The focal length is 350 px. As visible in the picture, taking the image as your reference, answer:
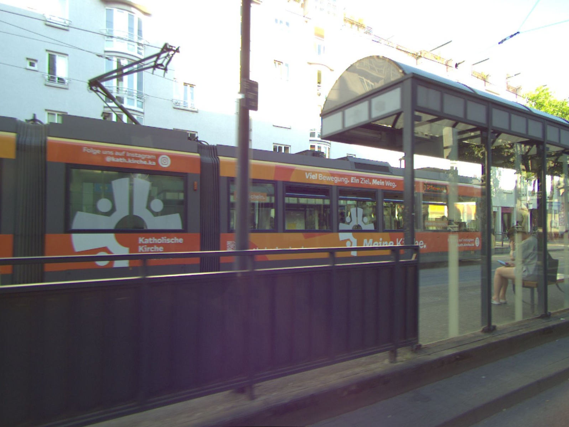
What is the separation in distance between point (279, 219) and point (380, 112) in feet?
17.8

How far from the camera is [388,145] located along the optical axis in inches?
206

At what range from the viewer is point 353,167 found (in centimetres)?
1054

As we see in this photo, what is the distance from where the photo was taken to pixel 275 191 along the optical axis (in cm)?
886

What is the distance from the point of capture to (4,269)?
19.2ft

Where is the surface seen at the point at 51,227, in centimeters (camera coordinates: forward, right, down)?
(620, -425, 25)

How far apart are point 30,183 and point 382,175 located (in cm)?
905

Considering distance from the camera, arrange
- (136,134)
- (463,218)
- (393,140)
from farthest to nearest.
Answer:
(463,218) > (136,134) > (393,140)

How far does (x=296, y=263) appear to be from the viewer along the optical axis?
9.15 metres

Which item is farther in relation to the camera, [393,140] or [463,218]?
[463,218]

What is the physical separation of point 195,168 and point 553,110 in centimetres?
642

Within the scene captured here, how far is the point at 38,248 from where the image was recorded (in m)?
6.16

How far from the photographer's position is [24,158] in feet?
19.8

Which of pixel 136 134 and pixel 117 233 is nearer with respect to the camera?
pixel 117 233

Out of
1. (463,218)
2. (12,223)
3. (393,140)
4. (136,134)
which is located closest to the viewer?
(393,140)

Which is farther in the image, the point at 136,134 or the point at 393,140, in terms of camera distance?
the point at 136,134

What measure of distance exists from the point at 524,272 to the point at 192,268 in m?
5.95

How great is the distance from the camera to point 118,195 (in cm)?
686

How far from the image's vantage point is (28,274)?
6.07 m

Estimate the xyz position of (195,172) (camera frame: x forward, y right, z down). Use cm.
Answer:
(775, -200, -88)

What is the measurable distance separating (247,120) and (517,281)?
4002mm

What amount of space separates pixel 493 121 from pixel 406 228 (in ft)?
6.32

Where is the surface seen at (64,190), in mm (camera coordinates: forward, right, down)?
(6321, -4083, -418)
